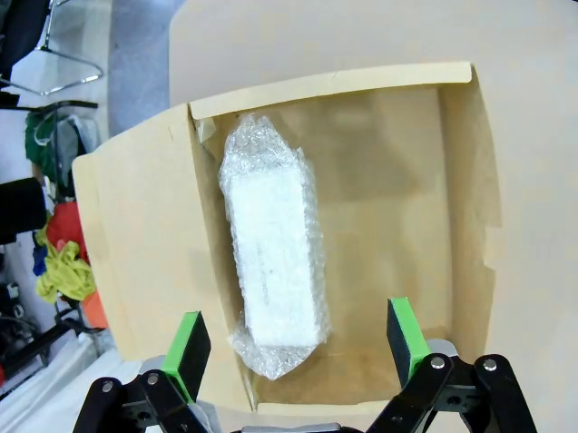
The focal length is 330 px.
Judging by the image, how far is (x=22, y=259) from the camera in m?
1.56

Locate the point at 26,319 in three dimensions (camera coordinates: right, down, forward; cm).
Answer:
(-178.7, 68.9, 165.1)

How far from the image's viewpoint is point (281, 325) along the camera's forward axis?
8.72 inches

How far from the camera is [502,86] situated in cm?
23.4

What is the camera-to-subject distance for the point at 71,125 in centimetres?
112.5

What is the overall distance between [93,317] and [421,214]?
146.4 centimetres

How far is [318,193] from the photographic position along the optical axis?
0.28 metres

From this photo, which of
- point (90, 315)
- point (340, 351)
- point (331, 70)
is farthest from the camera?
point (90, 315)

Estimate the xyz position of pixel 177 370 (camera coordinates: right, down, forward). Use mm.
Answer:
(-40, 55, 105)

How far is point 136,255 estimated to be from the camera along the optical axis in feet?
0.84

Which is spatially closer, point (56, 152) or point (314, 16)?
point (314, 16)

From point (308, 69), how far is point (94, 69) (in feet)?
4.78

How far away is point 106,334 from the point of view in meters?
1.48

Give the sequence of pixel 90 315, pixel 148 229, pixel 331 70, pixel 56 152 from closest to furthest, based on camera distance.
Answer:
pixel 148 229 → pixel 331 70 → pixel 56 152 → pixel 90 315

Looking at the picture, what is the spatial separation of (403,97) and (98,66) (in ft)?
4.95

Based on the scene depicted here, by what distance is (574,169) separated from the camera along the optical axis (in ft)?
0.76

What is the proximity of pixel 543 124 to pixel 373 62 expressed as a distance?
0.17 meters

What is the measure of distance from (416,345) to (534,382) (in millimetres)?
338

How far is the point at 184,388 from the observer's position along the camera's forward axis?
0.11 meters

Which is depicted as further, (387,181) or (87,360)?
(87,360)

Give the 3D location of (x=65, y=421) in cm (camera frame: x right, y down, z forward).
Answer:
(-88.6, 80.6, 89.8)

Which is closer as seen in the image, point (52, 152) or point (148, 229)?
point (148, 229)

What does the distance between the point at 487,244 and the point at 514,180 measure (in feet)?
0.34
